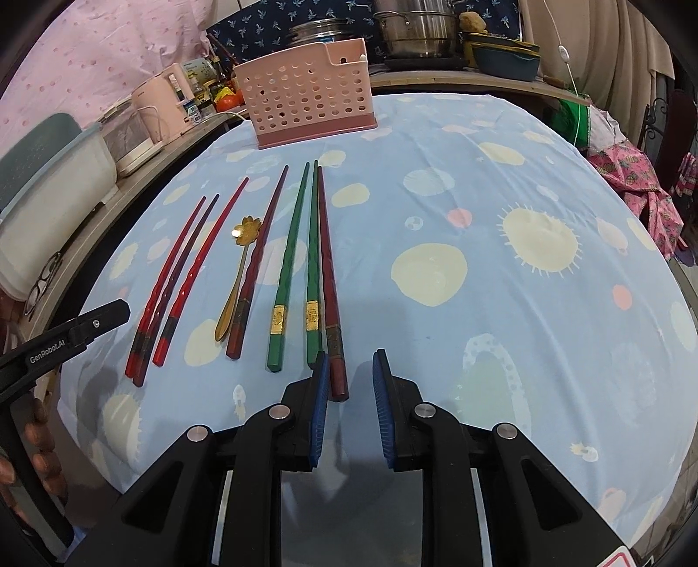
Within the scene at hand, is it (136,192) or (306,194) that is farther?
(136,192)

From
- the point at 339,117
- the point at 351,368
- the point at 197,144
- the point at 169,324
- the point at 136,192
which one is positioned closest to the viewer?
the point at 351,368

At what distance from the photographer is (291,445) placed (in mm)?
67

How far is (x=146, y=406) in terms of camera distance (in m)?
0.13

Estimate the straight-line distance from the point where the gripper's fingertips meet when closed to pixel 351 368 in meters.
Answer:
0.003

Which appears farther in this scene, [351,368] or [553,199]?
[553,199]

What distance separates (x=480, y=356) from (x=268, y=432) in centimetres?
10.4

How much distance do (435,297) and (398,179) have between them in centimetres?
13.1

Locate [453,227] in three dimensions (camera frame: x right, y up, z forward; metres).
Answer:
(0.072, 0.047, 0.178)

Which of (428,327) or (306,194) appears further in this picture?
(306,194)

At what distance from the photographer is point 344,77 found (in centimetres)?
27.8

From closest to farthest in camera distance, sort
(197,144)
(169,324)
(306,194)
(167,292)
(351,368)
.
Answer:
(351,368) → (169,324) → (167,292) → (306,194) → (197,144)

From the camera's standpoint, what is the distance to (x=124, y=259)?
265 millimetres

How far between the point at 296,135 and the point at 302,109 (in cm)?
4.5

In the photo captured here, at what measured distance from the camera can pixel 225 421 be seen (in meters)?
0.12

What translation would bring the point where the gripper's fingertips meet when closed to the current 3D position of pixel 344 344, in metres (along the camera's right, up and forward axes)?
(-0.005, 0.009, 0.011)

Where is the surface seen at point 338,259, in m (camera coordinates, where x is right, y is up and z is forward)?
(-0.008, 0.023, 0.179)

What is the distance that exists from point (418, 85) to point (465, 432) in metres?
0.75

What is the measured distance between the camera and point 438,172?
0.22 meters

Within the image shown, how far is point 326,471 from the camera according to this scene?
0.10 m

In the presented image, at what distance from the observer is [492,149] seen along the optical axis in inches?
9.60

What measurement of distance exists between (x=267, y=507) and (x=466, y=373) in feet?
0.35

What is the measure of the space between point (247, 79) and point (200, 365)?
37.7cm

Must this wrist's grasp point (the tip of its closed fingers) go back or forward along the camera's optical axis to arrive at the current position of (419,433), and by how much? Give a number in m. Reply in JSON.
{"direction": "back", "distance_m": 0.058}

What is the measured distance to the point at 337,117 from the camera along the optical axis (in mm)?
325

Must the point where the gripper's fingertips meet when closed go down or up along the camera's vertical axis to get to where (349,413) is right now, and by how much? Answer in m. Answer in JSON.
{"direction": "down", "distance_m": 0.019}

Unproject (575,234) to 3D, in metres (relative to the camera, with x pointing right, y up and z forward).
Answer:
(0.174, 0.045, 0.152)
